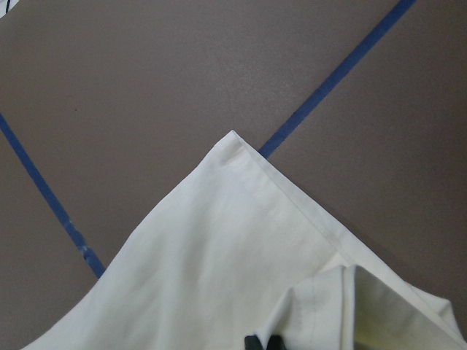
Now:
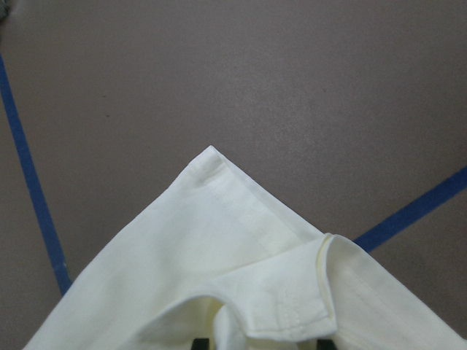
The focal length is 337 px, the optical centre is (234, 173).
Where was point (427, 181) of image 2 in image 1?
[305, 94]
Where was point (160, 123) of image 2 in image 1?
[115, 105]
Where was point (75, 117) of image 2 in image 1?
[52, 118]
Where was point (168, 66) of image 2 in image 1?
[111, 60]
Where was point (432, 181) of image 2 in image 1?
[308, 93]
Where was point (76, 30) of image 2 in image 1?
[36, 50]
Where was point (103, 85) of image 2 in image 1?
[67, 88]
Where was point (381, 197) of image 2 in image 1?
[275, 114]
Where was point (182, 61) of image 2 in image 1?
[121, 53]
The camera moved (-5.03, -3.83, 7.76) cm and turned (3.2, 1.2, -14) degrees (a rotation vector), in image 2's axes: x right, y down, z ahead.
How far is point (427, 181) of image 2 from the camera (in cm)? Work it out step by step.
Same point in image 1: (305, 94)
Lens distortion: small
Corrected for the turn = (305, 94) rotated by (-3.2, -1.2, 14) degrees = (312, 132)
Disparity in x = 312 - 427 = -115 px
Pixels from centre = 312 - 234 = 78 px
Depth = (focal length * move right - pixels from centre * move ahead) / disparity = (337 * (-5.03) - 78 * 7.76) / (-115) = (-1695.11 - 605.28) / (-115) = -2300.39 / (-115) = 20.0 cm
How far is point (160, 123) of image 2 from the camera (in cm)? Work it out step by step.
Same point in image 1: (115, 105)
Lens distortion: small
Corrected for the turn = (115, 105) rotated by (-3.2, -1.2, 14) degrees = (126, 96)
Disparity in x = 126 - 160 = -34 px
Pixels from centre = 126 - 234 = -108 px
Depth = (focal length * move right - pixels from centre * move ahead) / disparity = (337 * (-5.03) - (-108) * 7.76) / (-34) = (-1695.11 - (-838.08)) / (-34) = -857.03 / (-34) = 25.2 cm
